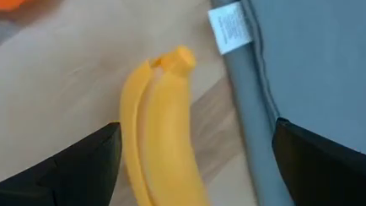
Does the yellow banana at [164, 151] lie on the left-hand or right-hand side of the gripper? left
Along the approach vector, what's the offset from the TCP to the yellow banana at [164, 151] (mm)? about 10 mm
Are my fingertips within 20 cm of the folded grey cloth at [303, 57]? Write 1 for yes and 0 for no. 1
